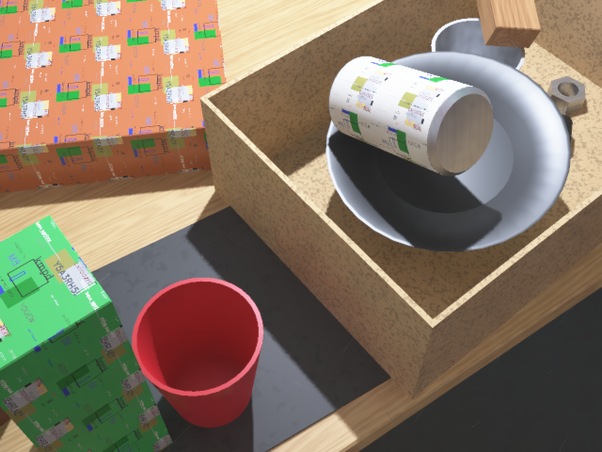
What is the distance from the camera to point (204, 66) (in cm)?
70.6

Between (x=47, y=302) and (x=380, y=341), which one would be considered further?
(x=380, y=341)

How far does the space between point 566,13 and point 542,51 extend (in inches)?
2.14

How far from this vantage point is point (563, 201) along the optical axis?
0.68 metres

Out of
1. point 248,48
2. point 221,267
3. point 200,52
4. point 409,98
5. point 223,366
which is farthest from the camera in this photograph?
point 248,48

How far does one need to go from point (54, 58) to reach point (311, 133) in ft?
0.83

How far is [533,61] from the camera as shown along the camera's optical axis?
786 millimetres

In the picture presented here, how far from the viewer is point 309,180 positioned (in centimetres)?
69.9

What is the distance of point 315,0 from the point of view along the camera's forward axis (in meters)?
0.85

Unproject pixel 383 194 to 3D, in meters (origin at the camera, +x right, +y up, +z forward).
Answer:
(0.067, 0.026, 0.616)

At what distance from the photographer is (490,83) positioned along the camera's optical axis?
65.1 cm

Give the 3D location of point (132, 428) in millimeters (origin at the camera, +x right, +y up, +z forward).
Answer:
(-111, -134, 500)

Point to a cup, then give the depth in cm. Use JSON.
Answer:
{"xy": [200, 348], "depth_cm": 58.8}

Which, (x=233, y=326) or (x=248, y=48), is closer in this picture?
(x=233, y=326)

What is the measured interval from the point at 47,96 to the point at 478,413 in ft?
3.78

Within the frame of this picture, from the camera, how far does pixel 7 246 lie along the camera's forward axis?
1.325 ft

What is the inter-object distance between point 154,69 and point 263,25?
6.69 inches

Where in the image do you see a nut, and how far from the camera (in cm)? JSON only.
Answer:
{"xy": [568, 89], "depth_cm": 75.3}

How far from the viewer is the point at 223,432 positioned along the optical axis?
1.850 ft
